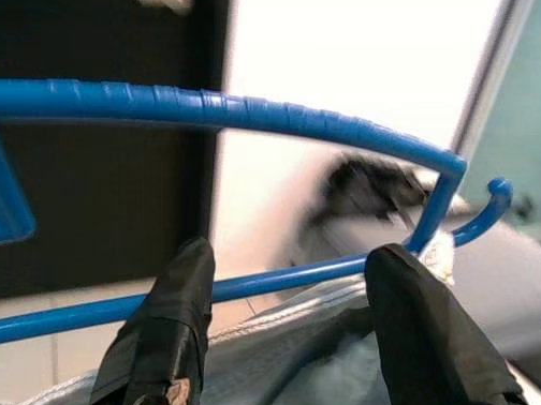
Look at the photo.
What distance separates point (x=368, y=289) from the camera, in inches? I'd say 4.0 inches.
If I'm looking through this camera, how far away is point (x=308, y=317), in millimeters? Estimated at 133 millimeters.
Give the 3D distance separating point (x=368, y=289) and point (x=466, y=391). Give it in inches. Roughly 1.5 inches in a straight line.
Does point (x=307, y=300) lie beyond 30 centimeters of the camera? no
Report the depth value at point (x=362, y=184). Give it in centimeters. Looks like 113.6 centimeters.
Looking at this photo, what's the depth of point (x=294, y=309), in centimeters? Around 13.3 centimeters.
